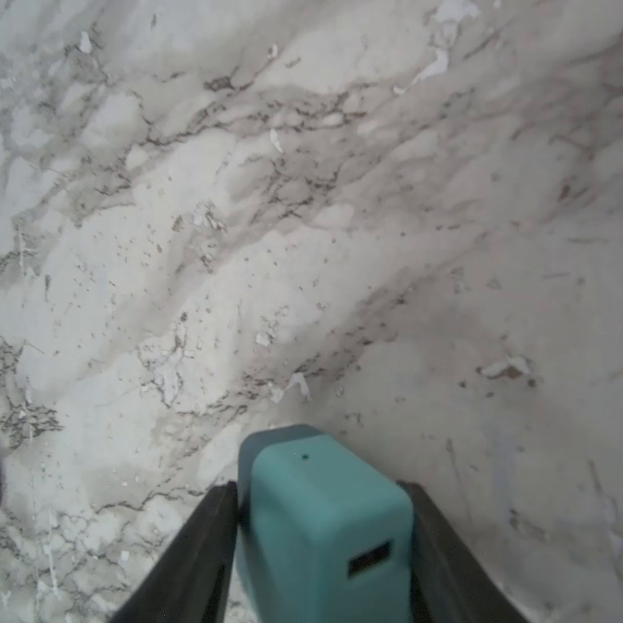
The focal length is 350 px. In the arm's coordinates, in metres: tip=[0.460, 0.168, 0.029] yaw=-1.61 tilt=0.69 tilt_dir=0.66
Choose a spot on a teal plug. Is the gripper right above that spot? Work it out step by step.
Teal plug: at (322, 529)
Going straight down, the gripper lands at: (308, 508)
Error right in the picture ≈ 0.017 m
Error up in the picture ≈ 0.010 m, ignoring height (the point only appears below the landing spot because of the viewpoint)
Picture right, in the arm's axes = (cos(yaw), sin(yaw)) = (cos(-1.61), sin(-1.61)) = (-0.039, -0.999)
Picture up, in the arm's axes = (-sin(yaw), cos(yaw)) = (0.999, -0.039)
Move = error right × picture right + error up × picture up = 0.017 × (-0.039, -0.999) + 0.010 × (0.999, -0.039) = (0.009, -0.017) m
New position = tip + move = (0.460, 0.168) + (0.009, -0.017) = (0.469, 0.151) m
Length of the move = √(0.009² + (-0.017)²) = 0.019 m
Lined up (within 0.02 m)? 0.019 < 0.02, so yes
